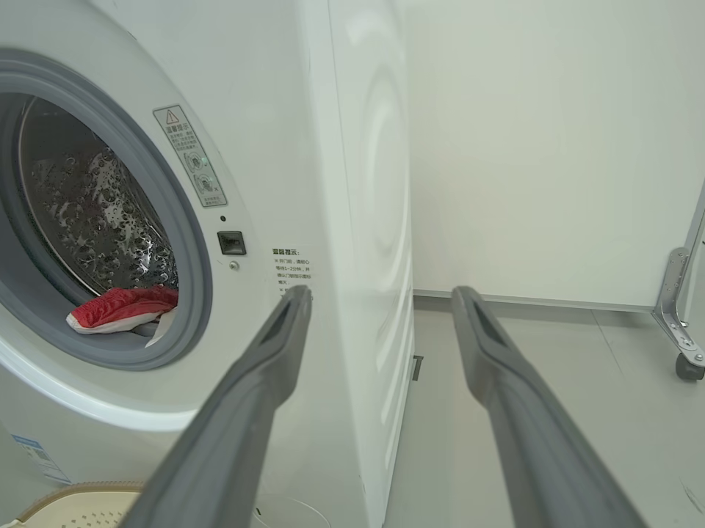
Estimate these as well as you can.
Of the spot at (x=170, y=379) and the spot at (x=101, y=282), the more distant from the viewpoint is the spot at (x=101, y=282).
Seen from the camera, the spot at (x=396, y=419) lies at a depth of 59.9 centimetres.
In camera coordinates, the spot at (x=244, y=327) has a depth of 34.8 centimetres.
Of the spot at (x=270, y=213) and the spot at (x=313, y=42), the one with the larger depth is the spot at (x=270, y=213).
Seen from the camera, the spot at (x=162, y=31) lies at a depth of 24.3 centimetres.
